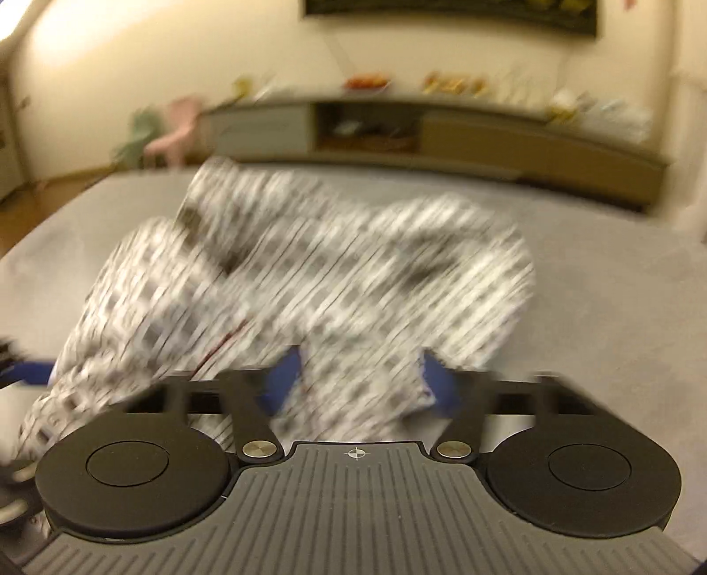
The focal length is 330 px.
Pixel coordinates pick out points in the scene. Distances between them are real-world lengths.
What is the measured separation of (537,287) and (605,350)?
3.02 inches

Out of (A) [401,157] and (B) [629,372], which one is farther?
(A) [401,157]

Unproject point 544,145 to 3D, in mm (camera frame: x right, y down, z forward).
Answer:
(684, -520, 1012)

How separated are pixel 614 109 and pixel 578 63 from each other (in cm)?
25.8

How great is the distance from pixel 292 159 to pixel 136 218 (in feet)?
3.718

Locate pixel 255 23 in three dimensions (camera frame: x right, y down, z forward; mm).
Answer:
(-543, -1372, 1261)

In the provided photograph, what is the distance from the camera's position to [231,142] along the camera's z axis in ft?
4.657

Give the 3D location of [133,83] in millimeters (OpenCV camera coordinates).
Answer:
(-1633, -1459, 1632)

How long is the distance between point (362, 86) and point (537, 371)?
1448 mm

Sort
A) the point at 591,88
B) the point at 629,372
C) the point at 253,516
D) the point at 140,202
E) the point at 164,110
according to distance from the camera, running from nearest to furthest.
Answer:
the point at 253,516, the point at 629,372, the point at 140,202, the point at 591,88, the point at 164,110

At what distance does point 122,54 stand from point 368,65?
1.895m

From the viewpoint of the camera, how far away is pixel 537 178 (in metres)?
1.098

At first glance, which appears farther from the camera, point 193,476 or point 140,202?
point 140,202

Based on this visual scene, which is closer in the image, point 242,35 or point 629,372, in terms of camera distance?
point 629,372

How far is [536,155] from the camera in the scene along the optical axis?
1.046m

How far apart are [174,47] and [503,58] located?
187.0cm

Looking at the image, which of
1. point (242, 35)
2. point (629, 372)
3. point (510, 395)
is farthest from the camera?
point (242, 35)

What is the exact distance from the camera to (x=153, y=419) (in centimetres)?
6.0

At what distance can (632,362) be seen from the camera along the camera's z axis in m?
0.171

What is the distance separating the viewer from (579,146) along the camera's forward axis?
95.4cm

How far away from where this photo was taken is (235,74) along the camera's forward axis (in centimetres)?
148.2

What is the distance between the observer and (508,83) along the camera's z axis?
1094 mm

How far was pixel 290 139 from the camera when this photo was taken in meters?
1.334
